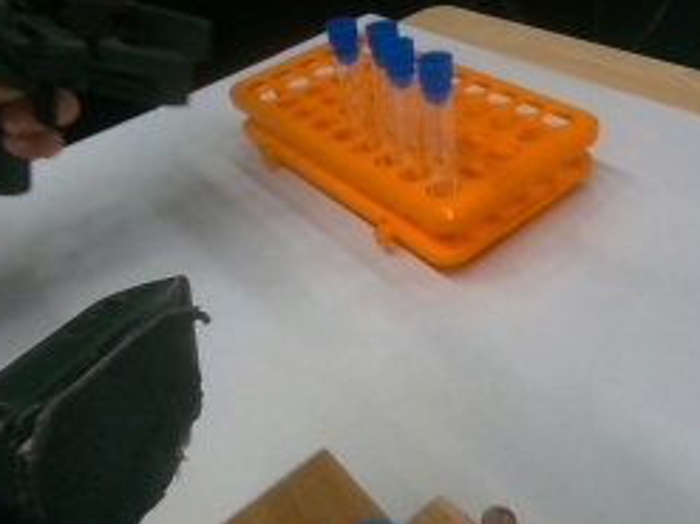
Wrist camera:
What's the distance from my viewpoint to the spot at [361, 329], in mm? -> 317 millimetres
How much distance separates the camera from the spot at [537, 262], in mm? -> 325 millimetres
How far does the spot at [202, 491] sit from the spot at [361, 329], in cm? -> 10 centimetres
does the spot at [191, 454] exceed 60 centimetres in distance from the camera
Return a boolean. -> false
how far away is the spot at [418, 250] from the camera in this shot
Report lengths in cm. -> 33 centimetres
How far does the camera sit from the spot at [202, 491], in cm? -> 27 centimetres
